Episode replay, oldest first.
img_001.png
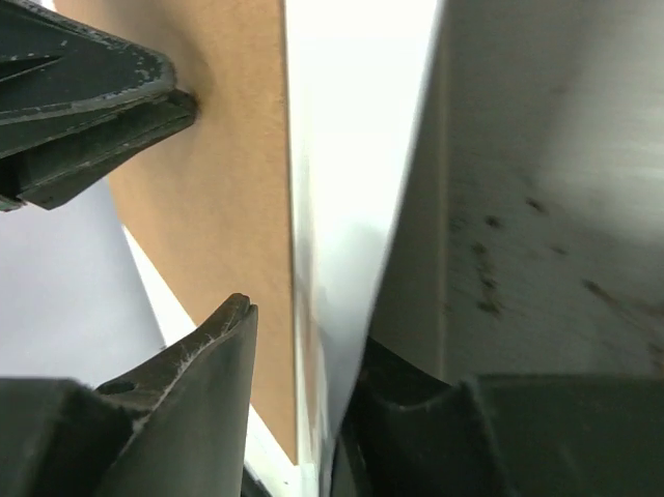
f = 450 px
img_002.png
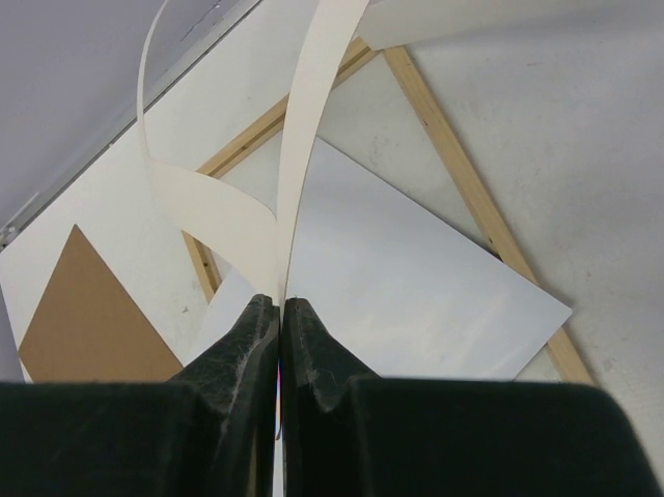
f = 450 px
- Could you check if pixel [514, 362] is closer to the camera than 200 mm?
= No.
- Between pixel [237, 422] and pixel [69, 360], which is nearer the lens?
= pixel [237, 422]
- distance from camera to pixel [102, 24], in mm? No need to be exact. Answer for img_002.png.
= 499
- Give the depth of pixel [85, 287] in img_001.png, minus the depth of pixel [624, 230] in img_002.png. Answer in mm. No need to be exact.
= 107
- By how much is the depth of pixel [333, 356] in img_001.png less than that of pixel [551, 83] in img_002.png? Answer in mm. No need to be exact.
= 296
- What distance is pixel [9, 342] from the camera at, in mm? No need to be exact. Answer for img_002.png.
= 814
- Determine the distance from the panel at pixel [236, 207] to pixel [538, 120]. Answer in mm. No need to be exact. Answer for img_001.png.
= 129
